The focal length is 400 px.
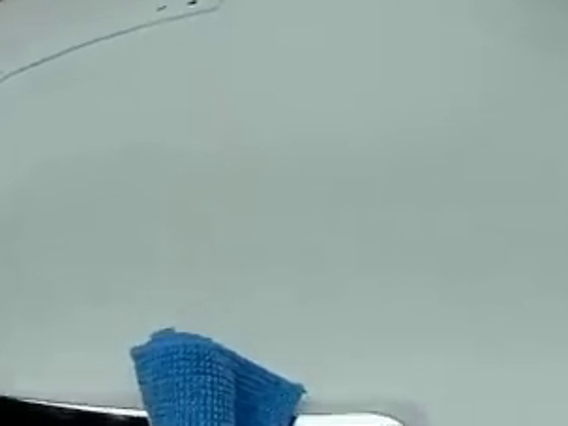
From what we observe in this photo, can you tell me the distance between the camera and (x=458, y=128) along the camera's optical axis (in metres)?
0.22

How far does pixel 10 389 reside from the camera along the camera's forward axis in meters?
0.14

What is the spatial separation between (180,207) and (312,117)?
95mm

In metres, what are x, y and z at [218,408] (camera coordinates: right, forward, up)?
(-0.016, 0.094, -0.051)

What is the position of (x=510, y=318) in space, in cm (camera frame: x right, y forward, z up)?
(10.2, 14.9, -3.7)

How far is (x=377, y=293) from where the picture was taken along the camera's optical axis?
160mm

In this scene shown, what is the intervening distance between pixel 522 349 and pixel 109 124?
0.28 m

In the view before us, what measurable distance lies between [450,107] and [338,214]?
0.12 meters

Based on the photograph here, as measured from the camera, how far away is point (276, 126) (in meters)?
0.23

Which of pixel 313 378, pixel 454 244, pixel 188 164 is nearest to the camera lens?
pixel 313 378

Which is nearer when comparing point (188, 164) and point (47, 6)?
point (188, 164)

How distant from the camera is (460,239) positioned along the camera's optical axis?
0.571ft

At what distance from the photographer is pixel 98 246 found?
0.19 m

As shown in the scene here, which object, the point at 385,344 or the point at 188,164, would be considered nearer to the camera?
the point at 385,344

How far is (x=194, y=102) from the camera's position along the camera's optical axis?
0.26 m

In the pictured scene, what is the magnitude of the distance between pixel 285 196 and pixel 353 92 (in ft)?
0.32

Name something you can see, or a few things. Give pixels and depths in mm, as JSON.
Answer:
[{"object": "cloth", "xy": [209, 410], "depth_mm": 93}]

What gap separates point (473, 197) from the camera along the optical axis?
18.8 cm
